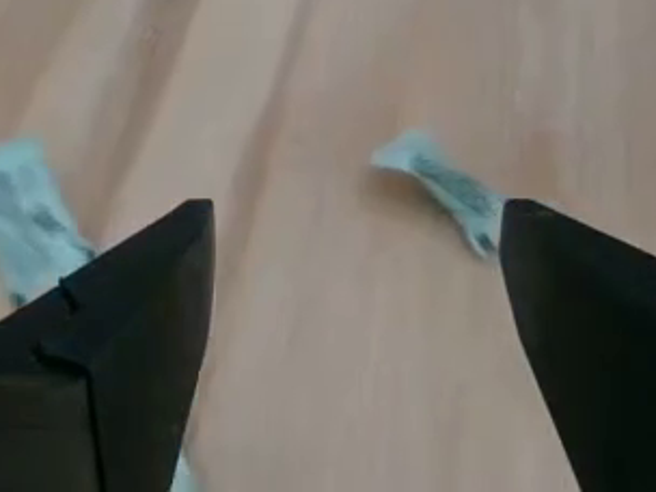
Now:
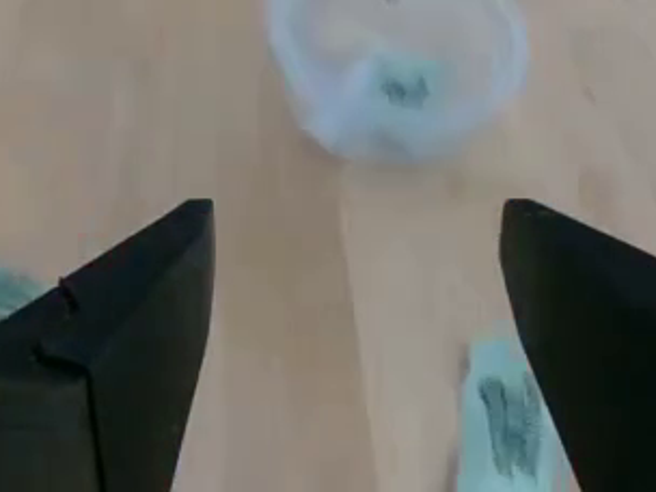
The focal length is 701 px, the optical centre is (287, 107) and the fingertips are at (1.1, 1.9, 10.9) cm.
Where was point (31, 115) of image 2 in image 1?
[455, 23]
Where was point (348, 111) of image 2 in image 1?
out of view
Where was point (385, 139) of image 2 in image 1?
out of view
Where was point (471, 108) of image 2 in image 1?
out of view
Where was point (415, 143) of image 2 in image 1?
out of view
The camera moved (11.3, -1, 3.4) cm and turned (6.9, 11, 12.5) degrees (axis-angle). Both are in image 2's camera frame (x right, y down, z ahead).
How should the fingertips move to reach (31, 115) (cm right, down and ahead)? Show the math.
Same point in image 1: (455, 23)
Lens distortion: small
Corrected for the turn = (455, 23) rotated by (-6.9, -11, -12.5) degrees = (305, 90)
Parallax in x = 305 − 31 = 274 px
Pixels from centre = 305 − 287 = 18 px
Depth = (focal length × move right − pixels from centre × move ahead) ÷ parallax = (701 × 11.3 − 18 × 3.4) ÷ 274 = (7921.3 − 61.2) ÷ 274 = 7860.1 ÷ 274 = 28.7 cm
Right of the camera = (x − centre x) × depth ÷ focal length = (31 − 287) × 28.7 ÷ 701 = -10.5 cm
Down from the camera = (y − centre y) × depth ÷ focal length = (115 − 107) × 28.7 ÷ 701 = 0.3 cm
Offset = (right, down, depth) − fingertips = (-10.5, 0.3, 28.7) − (1.1, 1.9, 10.9) = (-11.6, -1.6, 17.8) cm
Between the fingers? no
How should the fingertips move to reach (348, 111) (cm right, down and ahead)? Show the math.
Same point in image 1: out of view, so can't triangulate
Estimated depth ≈ 26.7 cm
Right of the camera = (x − centre x) × depth ÷ focal length = (348 − 287) × 26.7 ÷ 701 = 2.3 cm
Down from the camera = (y − centre y) × depth ÷ focal length = (111 − 107) × 26.7 ÷ 701 = 0.2 cm
Offset = (right, down, depth) − fingertips = (2.3, 0.2, 26.7) − (1.1, 1.9, 10.9) = (1.2, -1.7, 15.8) cm
Between the fingers? no
